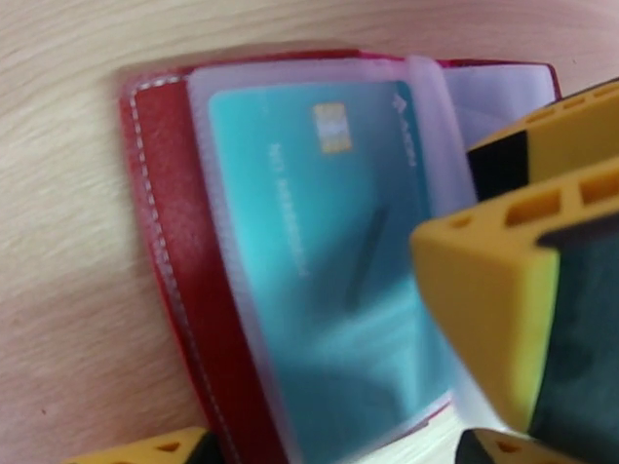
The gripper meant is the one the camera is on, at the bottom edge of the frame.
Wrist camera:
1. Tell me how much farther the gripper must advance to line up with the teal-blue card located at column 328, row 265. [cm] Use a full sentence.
The forward offset of the teal-blue card located at column 328, row 265 from the gripper's fingertips along the gripper's pointing direction is 2.2 centimeters.
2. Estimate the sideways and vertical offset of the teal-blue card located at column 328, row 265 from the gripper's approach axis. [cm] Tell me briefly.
Move 0.3 centimeters left and 3.9 centimeters up.
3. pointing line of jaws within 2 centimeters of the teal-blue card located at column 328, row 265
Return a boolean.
false
